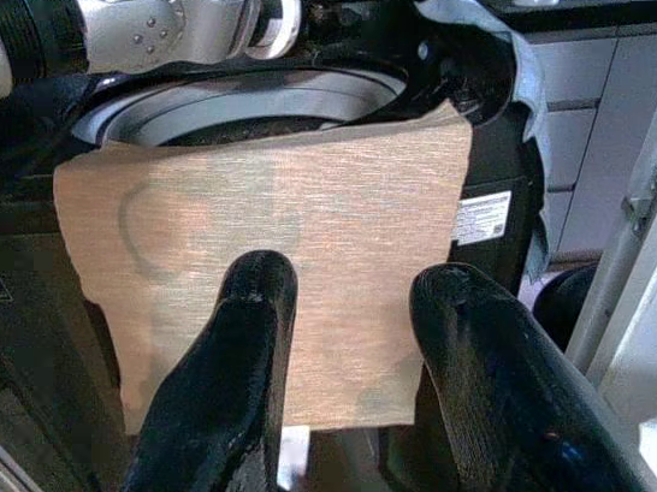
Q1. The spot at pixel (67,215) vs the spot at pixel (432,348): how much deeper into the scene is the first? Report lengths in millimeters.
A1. Looks like 295mm.

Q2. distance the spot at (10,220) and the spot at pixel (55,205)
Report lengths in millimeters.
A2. Somewhere around 55mm.

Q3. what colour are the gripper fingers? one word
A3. Black

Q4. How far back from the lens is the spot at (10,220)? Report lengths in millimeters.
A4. 405mm or so.

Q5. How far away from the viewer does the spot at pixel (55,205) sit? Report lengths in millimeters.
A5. 386mm from the camera.

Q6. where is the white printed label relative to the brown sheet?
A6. to the right of it

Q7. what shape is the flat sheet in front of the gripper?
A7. roughly square

